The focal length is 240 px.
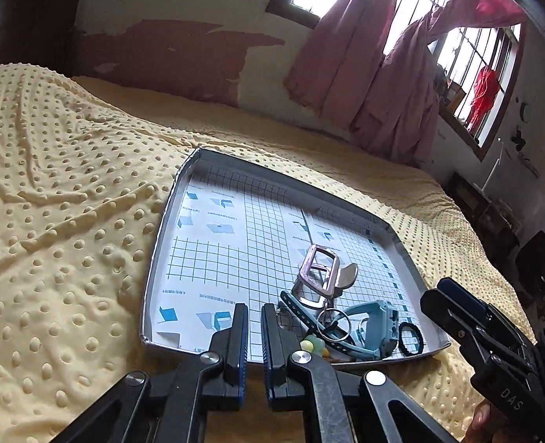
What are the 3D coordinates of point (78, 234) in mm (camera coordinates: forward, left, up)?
(167, 174, -6)

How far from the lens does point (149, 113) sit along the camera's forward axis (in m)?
0.67

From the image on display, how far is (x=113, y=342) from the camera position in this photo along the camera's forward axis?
12.0 cm

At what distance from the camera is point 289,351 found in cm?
8.2

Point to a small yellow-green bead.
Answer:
(311, 345)

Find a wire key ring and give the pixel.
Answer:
[333, 325]

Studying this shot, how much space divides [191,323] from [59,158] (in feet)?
0.89

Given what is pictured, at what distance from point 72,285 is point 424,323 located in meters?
0.41

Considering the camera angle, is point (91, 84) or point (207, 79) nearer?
point (91, 84)

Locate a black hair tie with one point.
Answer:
[411,340]

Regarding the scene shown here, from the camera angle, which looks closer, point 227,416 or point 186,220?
point 227,416

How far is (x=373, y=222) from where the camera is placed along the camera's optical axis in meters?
0.40

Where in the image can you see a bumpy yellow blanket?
(42, 211)

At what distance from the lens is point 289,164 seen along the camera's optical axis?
510mm

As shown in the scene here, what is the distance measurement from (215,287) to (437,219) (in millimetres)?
1012

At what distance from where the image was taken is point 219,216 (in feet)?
0.82

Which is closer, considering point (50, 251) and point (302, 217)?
point (50, 251)

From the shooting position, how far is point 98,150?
24.2cm

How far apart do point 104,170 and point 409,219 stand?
66.9 centimetres

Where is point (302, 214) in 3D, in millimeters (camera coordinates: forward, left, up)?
(336, -42, 10)

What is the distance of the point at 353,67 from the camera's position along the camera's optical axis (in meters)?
0.86
